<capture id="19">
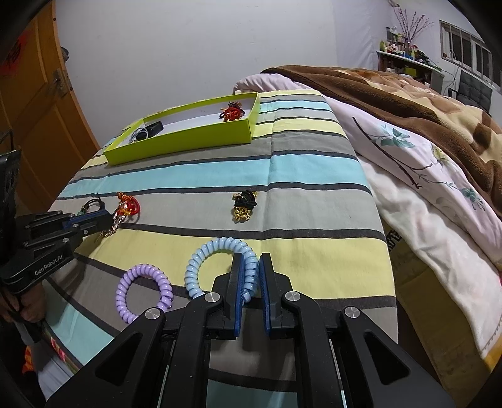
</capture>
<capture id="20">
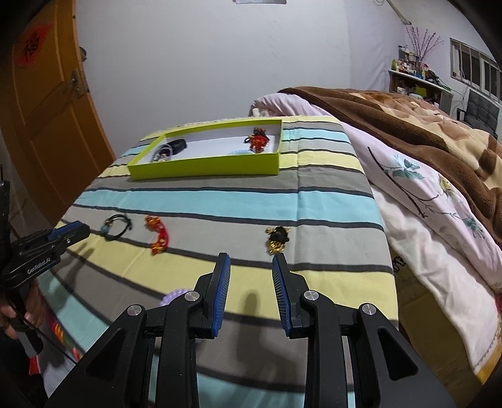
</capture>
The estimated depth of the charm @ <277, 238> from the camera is 0.18 m.
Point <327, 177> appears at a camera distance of 0.24 m.
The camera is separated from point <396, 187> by 0.32 m.
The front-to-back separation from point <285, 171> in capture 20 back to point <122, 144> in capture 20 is 0.90 m.
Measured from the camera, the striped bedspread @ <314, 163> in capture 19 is 0.19 m away.
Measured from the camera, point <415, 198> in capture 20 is 0.28 m away.
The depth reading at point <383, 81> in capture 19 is 0.55 m.
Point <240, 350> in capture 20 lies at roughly 0.11 m from the camera.
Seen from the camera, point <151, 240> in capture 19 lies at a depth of 0.16 m.
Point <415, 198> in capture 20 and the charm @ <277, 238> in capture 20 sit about 0.33 m from each other.
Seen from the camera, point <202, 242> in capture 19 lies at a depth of 0.15 m.
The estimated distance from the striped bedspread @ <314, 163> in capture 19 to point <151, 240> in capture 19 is 0.17 m.
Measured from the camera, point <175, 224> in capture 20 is 0.22 m away.
